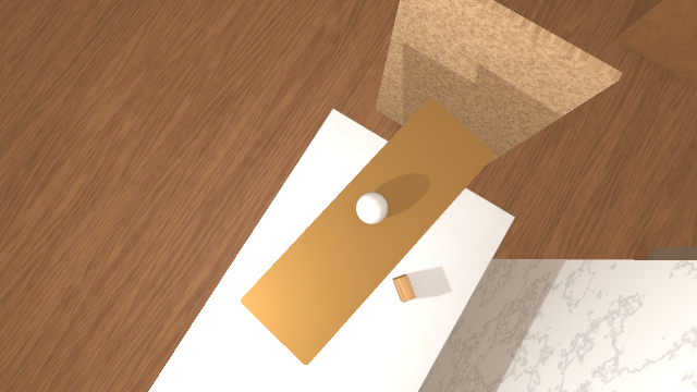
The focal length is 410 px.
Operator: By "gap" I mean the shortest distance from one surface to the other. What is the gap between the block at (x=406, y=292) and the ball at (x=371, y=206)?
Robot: 13 cm
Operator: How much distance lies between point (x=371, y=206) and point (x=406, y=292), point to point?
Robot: 20 cm
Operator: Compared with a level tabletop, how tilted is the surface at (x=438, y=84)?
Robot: 90°
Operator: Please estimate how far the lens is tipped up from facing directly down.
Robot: 9°
